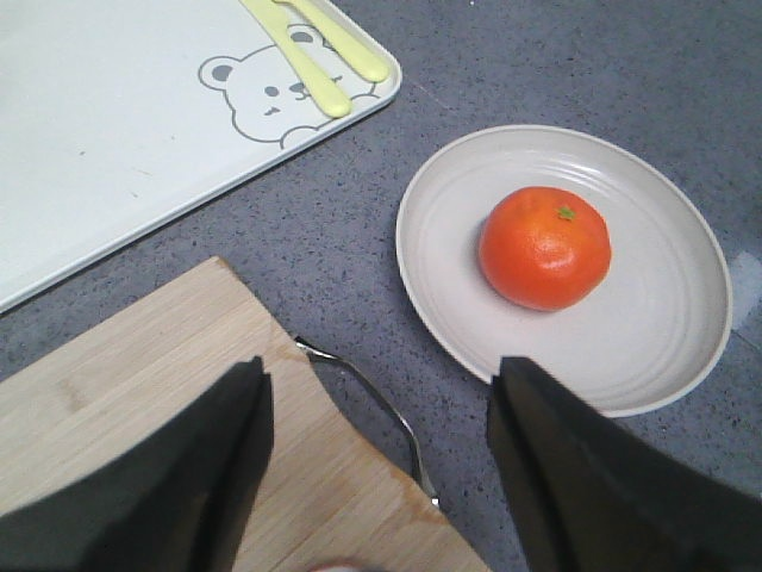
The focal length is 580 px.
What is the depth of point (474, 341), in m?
0.333
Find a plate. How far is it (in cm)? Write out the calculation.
Pixel: (634, 346)
Edges: (398, 219), (730, 312)
Span in the image = √((730 − 398)² + (312 − 219)²) = 345 px
Physical span ≈ 19.7 cm
Distance = focal length × physical span ÷ span in the image = 580 × 19.7 ÷ 345 = 33.1 cm
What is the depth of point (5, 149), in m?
0.364
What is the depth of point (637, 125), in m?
0.446
